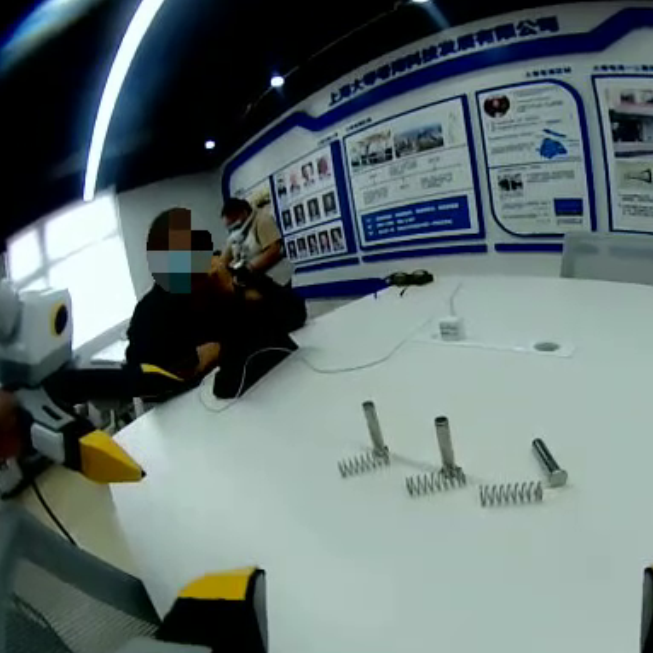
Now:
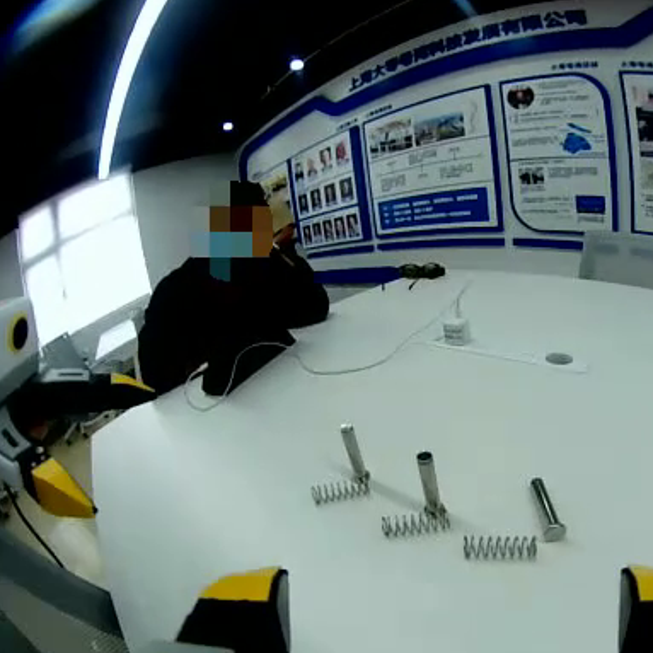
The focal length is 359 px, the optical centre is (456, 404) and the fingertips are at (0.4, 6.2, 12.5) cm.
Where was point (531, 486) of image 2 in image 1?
[533, 446]
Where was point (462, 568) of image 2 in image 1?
[479, 515]
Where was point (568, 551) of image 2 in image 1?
[571, 494]
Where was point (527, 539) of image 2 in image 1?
[534, 484]
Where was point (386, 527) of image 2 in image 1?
[410, 486]
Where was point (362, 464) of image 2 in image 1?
[381, 438]
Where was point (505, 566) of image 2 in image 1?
[517, 510]
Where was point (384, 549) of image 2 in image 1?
[408, 506]
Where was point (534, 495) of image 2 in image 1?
[536, 452]
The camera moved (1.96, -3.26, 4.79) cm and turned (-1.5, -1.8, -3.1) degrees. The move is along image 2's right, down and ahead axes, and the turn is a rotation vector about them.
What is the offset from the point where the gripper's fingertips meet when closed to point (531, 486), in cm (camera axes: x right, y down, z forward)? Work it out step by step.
Same point in image 1: (533, 446)
Lens distortion: small
Corrected for the turn = (533, 446) rotated by (1.5, 1.8, 3.1) degrees = (542, 441)
Disparity in y = 441 − 486 = -45 px
Pixels from centre = 441 − 404 = 37 px
Depth = (focal length × move down − pixels from centre × move ahead) ÷ disparity = (359 × (-3.26) − 37 × 4.79) ÷ (-45) = (-1170.34 − 177.23) ÷ (-45) = -1347.57 ÷ (-45) = 29.9 cm
Right of the camera ≈ 6.5 cm
Down from the camera ≈ 7.1 cm
From the fingertips = (right, down, depth) − fingertips = (6.5, 7.1, 29.9) − (0.4, 6.2, 12.5) = (6.1, 0.9, 17.4) cm
Is that point where the fingertips would close? no
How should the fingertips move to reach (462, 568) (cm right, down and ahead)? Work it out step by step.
Same point in image 1: (479, 515)
Lens distortion: too large to triangulate
Depth by eye ≈ 23.0 cm
Right of the camera ≈ 0.4 cm
Down from the camera ≈ 11.4 cm
From the fingertips = (right, down, depth) − fingertips = (0.4, 11.4, 23.0) − (0.4, 6.2, 12.5) = (0.0, 5.2, 10.5) cm
Is that point where the fingertips would close? no
